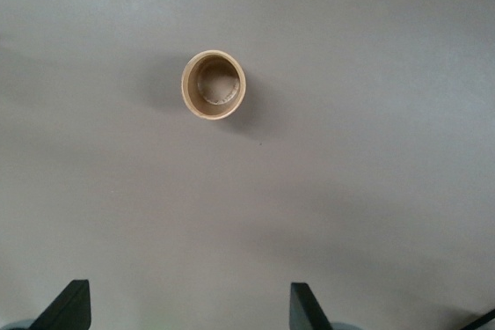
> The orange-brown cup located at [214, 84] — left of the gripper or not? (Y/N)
N
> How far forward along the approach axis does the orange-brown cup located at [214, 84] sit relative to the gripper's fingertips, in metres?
Roughly 0.385 m ahead of the tips.
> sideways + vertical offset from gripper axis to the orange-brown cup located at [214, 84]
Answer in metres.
It's 0.012 m to the right and 0.142 m up.
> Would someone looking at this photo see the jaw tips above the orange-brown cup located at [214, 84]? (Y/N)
N.
